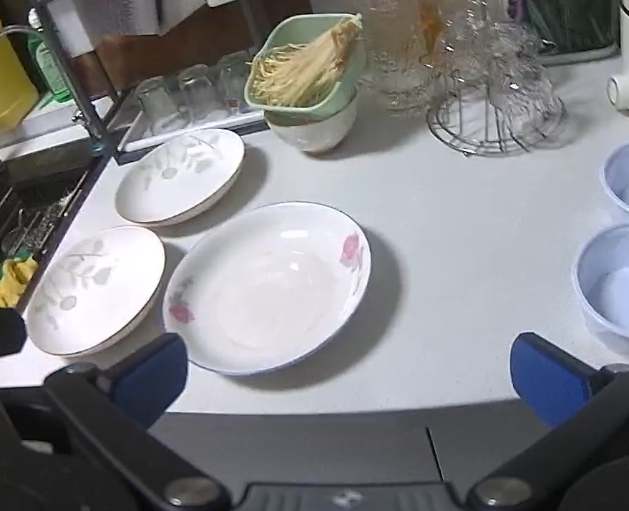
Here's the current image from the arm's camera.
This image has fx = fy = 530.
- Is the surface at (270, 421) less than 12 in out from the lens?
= no
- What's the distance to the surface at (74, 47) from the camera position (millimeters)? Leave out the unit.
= 650
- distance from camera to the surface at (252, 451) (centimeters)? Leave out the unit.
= 46.1
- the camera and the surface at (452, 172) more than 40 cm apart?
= yes
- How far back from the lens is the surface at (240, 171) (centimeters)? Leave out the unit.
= 67.2
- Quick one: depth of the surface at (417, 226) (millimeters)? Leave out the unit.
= 516
